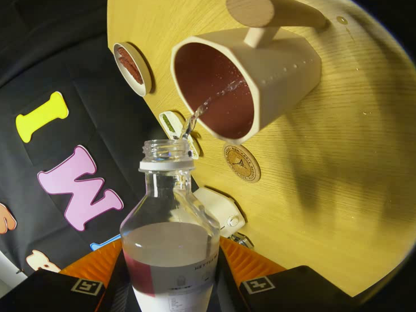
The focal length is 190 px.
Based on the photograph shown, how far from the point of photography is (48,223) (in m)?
0.549

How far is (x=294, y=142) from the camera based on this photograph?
23.2cm

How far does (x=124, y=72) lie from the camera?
1.713 ft

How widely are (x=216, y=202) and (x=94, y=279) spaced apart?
1.393ft

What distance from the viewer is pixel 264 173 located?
322 mm

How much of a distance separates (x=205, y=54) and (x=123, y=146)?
0.644 meters

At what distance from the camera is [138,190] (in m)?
0.705

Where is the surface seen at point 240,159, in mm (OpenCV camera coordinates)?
(64, 8, 356)

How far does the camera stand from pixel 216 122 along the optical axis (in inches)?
6.48

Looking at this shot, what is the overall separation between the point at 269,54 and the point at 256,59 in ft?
0.057

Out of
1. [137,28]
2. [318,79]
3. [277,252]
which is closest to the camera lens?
[318,79]

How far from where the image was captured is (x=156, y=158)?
10.3cm

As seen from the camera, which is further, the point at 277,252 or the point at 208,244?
the point at 277,252

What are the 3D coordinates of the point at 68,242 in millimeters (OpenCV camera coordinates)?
(-617, 463, 578)

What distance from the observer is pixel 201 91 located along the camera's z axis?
6.78 inches

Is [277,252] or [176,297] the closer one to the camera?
[176,297]

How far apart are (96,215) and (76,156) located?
0.302 metres

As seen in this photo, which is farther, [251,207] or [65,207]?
[65,207]

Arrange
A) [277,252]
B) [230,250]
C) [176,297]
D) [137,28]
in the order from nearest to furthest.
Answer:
[176,297] < [230,250] < [137,28] < [277,252]

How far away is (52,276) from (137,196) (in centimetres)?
69.9

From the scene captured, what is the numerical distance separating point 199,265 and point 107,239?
78.6 centimetres

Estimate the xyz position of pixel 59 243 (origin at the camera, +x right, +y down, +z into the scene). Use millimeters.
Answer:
(-666, 478, 560)

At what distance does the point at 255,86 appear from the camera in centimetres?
9.9
